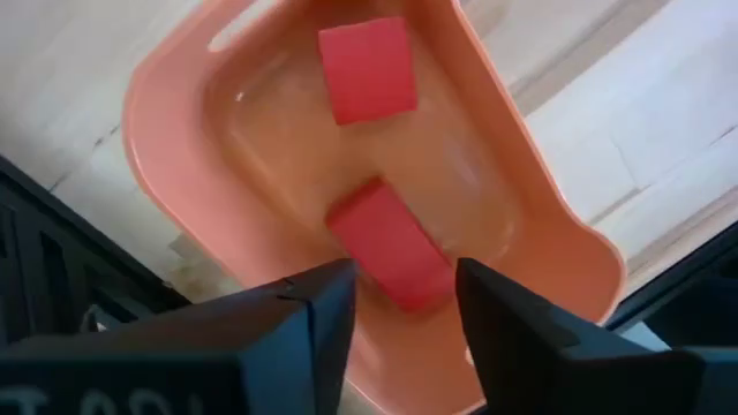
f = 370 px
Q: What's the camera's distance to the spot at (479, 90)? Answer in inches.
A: 5.7 in from the camera.
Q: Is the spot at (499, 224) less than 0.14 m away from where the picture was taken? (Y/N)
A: N
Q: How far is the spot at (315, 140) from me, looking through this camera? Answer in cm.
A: Its depth is about 16.1 cm.
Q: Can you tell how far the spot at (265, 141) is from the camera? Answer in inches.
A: Its depth is about 6.3 in.
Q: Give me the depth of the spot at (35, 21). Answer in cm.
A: It's 13.6 cm away.
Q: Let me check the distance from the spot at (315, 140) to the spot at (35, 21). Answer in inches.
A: That's roughly 4.3 in.
